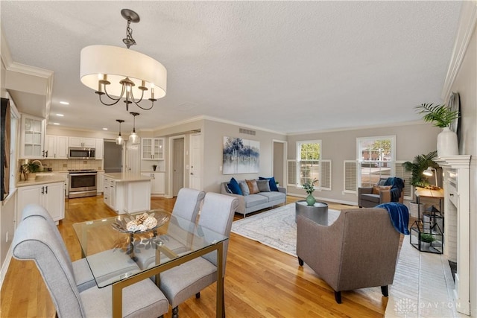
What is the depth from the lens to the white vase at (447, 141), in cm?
197.6
